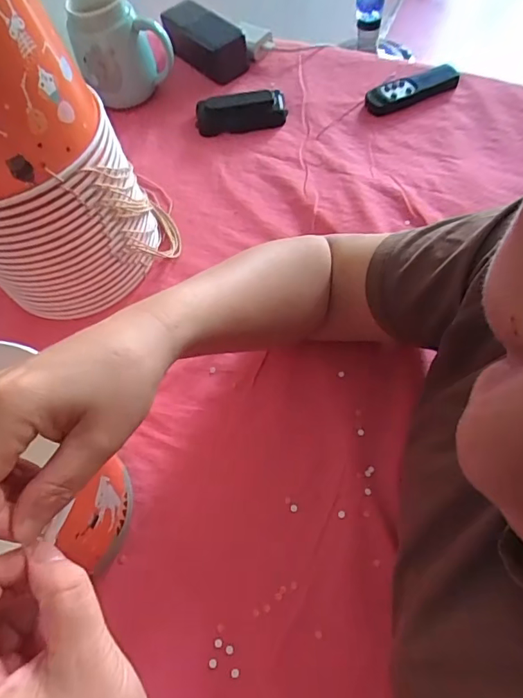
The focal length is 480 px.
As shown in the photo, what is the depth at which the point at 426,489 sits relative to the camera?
1.017ft

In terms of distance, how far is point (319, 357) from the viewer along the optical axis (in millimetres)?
427

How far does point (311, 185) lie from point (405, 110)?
16.6 centimetres

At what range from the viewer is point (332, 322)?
41.3cm

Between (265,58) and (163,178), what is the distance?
0.259 m

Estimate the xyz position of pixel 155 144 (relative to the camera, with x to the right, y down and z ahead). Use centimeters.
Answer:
(-12.7, -24.4, 57.5)

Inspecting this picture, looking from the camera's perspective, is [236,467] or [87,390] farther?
[236,467]

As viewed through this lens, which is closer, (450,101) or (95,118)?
(95,118)

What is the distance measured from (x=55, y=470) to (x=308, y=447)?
0.744 feet

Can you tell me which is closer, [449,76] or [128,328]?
[128,328]

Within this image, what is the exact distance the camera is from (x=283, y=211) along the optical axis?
1.700ft

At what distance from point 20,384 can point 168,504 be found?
21.0 cm

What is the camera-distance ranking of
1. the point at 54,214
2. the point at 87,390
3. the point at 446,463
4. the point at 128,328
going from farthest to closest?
the point at 54,214, the point at 446,463, the point at 128,328, the point at 87,390

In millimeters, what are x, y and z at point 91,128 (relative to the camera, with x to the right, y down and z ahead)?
(-131, -170, 371)

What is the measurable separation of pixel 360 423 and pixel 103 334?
234mm

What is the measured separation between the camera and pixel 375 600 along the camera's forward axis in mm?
336

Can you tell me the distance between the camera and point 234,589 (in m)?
0.350

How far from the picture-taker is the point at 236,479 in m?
0.390

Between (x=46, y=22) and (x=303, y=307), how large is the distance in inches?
10.46

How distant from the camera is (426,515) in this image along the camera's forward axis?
302 millimetres

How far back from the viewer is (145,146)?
56.9cm

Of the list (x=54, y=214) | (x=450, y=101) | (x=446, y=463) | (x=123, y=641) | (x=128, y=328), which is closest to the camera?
(x=128, y=328)

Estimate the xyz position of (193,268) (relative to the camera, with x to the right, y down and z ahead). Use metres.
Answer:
(-0.070, -0.083, 0.497)
